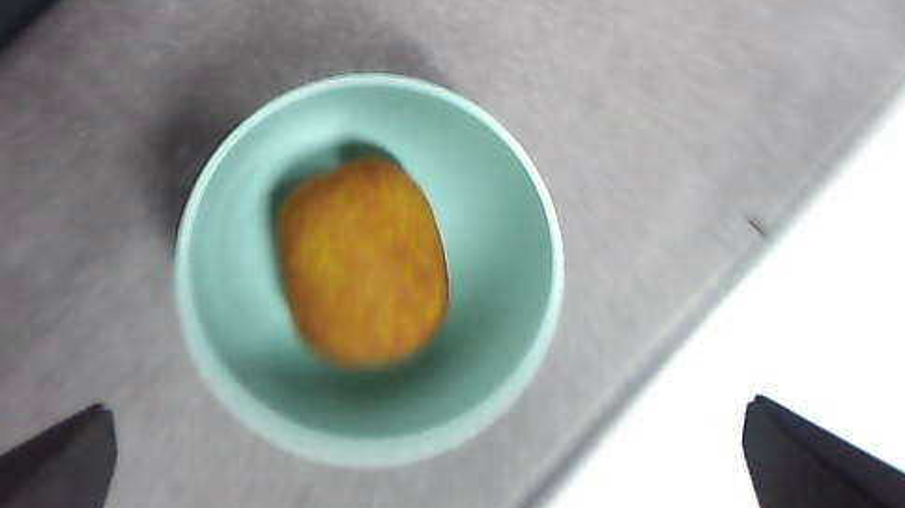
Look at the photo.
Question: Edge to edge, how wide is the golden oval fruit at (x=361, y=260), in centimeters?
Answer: Roughly 5.5 centimeters

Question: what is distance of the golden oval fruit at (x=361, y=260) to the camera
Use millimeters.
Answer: Roughly 273 millimeters

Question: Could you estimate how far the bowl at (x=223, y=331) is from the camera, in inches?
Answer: Roughly 10.6 inches

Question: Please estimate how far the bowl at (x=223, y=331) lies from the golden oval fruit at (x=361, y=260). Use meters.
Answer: Roughly 0.049 meters

